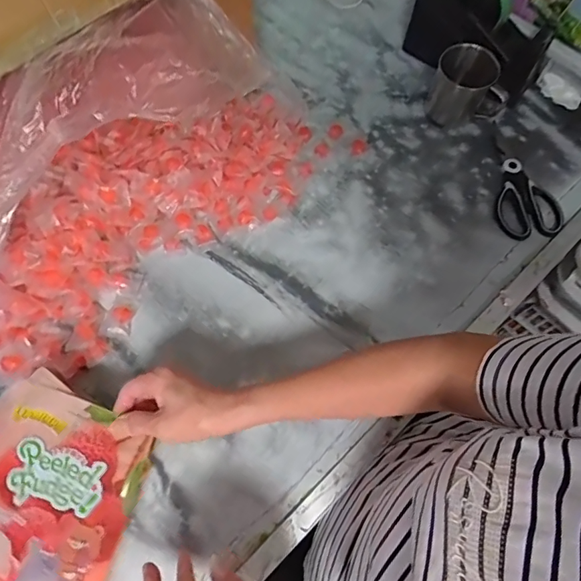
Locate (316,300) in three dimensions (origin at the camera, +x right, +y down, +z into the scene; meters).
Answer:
(0.032, 0.012, 0.540)

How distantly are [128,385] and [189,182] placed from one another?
0.287 meters

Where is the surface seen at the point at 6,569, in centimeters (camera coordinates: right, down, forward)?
(-25.7, 25.3, 38.9)

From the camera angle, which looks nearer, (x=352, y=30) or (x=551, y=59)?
(x=551, y=59)

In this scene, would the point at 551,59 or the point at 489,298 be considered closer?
the point at 489,298

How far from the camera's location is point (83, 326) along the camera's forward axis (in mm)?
499

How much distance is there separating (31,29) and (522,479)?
619mm

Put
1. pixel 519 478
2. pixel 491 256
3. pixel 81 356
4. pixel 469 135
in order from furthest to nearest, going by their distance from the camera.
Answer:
1. pixel 469 135
2. pixel 491 256
3. pixel 81 356
4. pixel 519 478

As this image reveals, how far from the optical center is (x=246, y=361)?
1.692ft

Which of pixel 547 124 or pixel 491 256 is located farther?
pixel 547 124

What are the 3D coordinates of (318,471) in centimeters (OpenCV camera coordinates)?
(3.1, 19.6, 46.4)

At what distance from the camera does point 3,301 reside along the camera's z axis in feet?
1.604

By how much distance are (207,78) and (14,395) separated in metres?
0.399

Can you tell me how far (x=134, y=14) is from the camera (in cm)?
51.4

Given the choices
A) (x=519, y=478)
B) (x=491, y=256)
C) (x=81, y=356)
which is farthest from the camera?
(x=491, y=256)

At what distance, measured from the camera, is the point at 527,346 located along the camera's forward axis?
326 mm

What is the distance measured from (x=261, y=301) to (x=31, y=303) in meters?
0.268

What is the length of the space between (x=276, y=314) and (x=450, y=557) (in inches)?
12.80

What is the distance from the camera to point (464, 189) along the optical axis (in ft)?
1.956

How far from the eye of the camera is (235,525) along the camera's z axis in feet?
1.464

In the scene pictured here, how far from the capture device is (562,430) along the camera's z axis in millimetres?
269

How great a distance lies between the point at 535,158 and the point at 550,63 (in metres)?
0.134

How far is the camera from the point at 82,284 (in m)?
0.513
